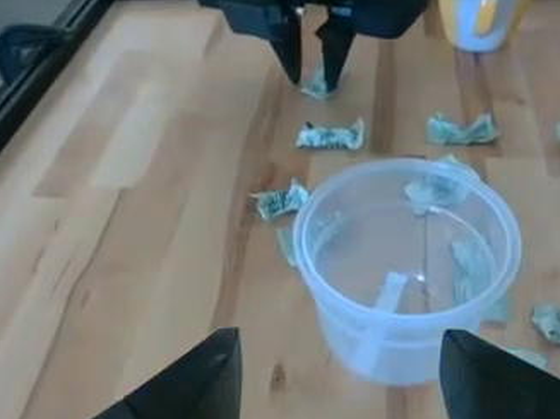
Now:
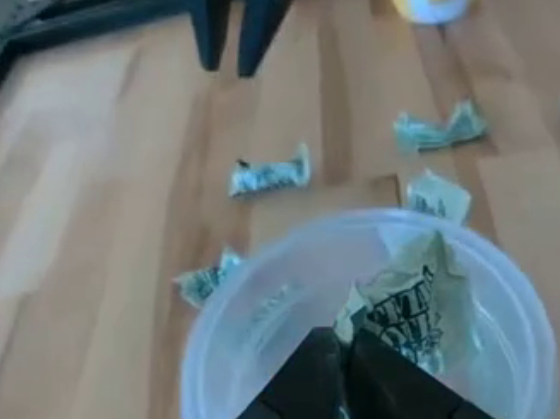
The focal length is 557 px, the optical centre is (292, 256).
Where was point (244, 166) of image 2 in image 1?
[309, 127]
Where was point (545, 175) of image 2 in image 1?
[533, 177]
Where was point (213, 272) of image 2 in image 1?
[282, 195]
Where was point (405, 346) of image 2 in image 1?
moved
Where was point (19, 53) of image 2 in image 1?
out of view
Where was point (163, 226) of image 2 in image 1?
[239, 159]
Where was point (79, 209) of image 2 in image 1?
[169, 134]
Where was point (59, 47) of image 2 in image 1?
[151, 0]
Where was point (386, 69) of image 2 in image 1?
[428, 78]
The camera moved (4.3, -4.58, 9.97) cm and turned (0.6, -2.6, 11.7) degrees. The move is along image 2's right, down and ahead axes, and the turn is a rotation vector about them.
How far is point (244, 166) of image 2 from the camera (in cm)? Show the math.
Match in image 1: (309, 127)
Lens distortion: small
Corrected for the turn = (309, 127) rotated by (-0.6, 2.6, -11.7) degrees = (308, 130)
Parallax in x = 308 - 244 = 64 px
Pixels from centre = 308 - 292 = 16 px
Depth = (focal length * move right - pixels from centre * move ahead) / parallax = (557 * 4.3 - 16 * 9.97) / 64 = (2395.1 - 159.52) / 64 = 2235.58 / 64 = 34.9 cm
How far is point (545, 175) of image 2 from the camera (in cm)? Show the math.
Match in image 1: (533, 177)
Lens distortion: small
Corrected for the turn = (533, 177) rotated by (-0.6, 2.6, -11.7) degrees = (542, 131)
Parallax in y = 131 - 175 = -44 px
Pixels from centre = 131 - 256 = -125 px
Depth = (focal length * move down - pixels from centre * move ahead) / parallax = (557 * (-4.58) - (-125) * 9.97) / (-44) = (-2551.06 - (-1246.25)) / (-44) = -1304.81 / (-44) = 29.7 cm
